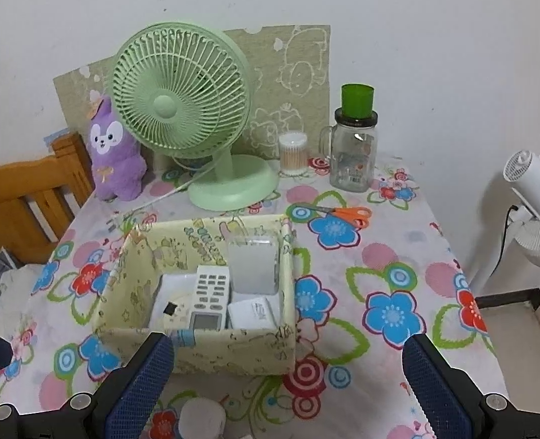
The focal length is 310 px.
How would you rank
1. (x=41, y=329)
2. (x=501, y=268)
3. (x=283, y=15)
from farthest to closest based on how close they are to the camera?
1. (x=501, y=268)
2. (x=283, y=15)
3. (x=41, y=329)

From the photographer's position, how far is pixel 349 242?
447mm

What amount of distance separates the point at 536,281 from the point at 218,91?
1.43 m

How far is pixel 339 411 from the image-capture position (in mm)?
261

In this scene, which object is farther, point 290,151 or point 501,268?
point 501,268

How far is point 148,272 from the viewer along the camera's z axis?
1.243 ft

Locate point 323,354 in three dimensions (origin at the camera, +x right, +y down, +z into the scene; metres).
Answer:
(0.059, 0.149, 0.314)

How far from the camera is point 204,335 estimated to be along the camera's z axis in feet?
0.79

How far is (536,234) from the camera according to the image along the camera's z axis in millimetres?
508

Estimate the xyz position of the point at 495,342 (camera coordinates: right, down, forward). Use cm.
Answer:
(93.3, 48.5, 95.0)

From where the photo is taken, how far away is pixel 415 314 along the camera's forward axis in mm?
340

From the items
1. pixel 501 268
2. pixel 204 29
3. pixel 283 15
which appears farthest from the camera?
pixel 501 268

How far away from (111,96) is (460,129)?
70.2 cm

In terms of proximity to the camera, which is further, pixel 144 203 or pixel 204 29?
pixel 144 203

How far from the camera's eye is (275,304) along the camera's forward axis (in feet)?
1.19

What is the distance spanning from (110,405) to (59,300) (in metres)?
0.46

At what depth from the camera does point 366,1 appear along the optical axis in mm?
448

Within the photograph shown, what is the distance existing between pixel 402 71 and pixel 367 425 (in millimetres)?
606

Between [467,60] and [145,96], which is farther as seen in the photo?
[467,60]

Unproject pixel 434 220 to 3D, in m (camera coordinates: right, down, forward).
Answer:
(0.277, -0.004, 0.471)

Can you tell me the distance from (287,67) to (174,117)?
0.27 meters

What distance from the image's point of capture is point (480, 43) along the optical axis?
1.508 ft

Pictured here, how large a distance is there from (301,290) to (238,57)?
1.005ft
